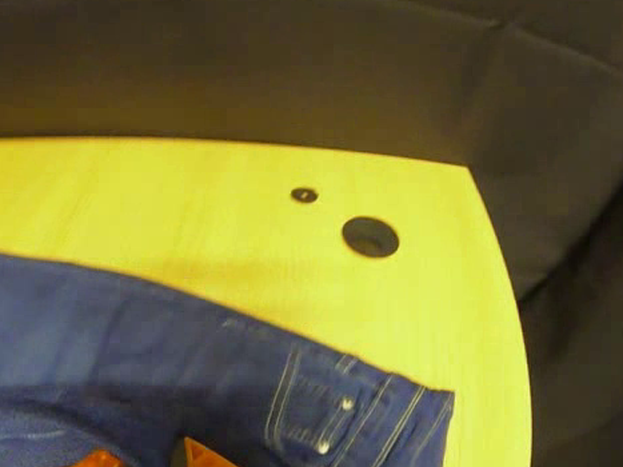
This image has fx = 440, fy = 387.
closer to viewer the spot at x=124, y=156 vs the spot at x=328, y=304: The spot at x=328, y=304.
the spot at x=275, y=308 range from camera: 29 cm.
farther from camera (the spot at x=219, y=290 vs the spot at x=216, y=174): The spot at x=216, y=174.
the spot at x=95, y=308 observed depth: 24 cm.
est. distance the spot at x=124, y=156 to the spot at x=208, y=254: 17 cm.
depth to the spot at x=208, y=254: 32 cm.
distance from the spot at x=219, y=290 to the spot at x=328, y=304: 8 cm.
